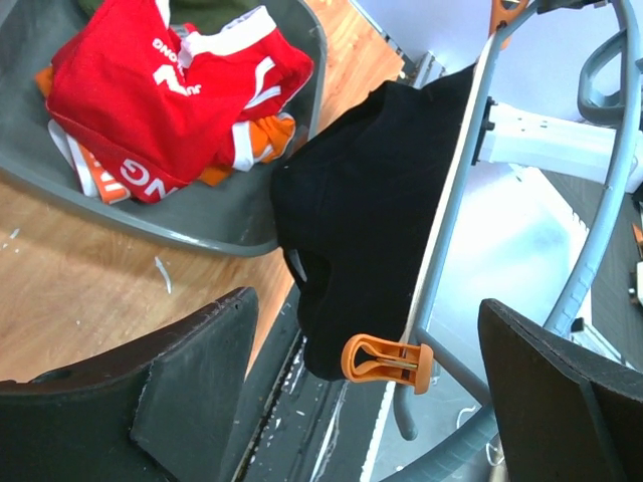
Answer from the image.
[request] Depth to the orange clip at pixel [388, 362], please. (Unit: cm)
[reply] Approximately 18.0cm
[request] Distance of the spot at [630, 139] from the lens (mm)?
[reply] Approximately 161mm
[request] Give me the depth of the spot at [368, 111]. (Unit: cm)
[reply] Approximately 39.4cm
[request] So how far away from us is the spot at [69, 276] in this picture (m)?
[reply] Approximately 0.350m
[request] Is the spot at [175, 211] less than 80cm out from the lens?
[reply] Yes
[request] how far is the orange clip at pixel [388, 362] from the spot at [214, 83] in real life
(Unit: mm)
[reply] Approximately 286mm
